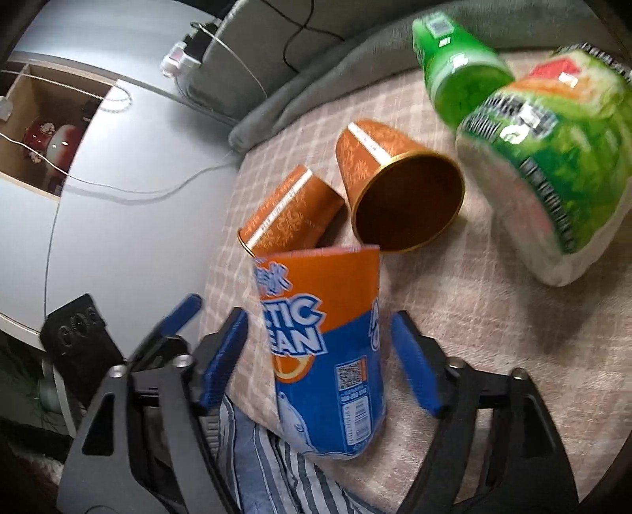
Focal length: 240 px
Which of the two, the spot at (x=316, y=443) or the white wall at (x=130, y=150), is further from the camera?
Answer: The white wall at (x=130, y=150) is the more distant one.
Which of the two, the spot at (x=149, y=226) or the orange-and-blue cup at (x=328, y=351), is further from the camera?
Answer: The spot at (x=149, y=226) is the more distant one.
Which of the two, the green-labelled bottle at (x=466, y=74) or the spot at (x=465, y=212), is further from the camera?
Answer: The spot at (x=465, y=212) is the more distant one.
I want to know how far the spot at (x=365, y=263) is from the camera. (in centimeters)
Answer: 10.3 cm.
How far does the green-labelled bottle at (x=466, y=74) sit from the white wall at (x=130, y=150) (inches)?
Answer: They're about 22.8 in apart.
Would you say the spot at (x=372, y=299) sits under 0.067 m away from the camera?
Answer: No.
